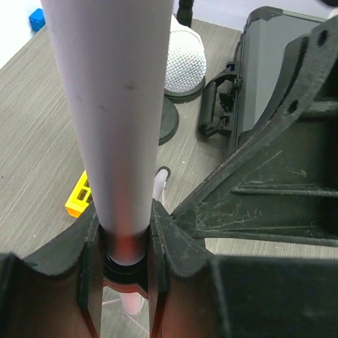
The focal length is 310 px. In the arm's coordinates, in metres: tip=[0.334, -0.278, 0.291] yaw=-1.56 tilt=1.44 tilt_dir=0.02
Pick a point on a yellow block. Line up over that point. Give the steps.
Yellow block: pixel (78, 195)
Spot straight below the gripper: (137, 302)
Offset right in the image ~ -0.081 m
Offset up in the image ~ 0.134 m
Image right, in the arm's axes = (cos(yaw), sin(yaw)) = (cos(-1.56), sin(-1.56)) = (0.011, -1.000)
Image up, in the arm's axes = (-sin(yaw), cos(yaw)) = (1.000, 0.011)
Move = offset right * image right + offset up * image up = -0.081 * (0.011, -1.000) + 0.134 * (1.000, 0.011) = (0.133, 0.082) m
New position = tip + move = (0.334, -0.278) + (0.133, 0.082) = (0.467, -0.196) m
Length of the move = sqrt(0.133**2 + 0.082**2) = 0.156 m
Lined up to begin with (within 0.02 m)? 0.156 >= 0.02, so no
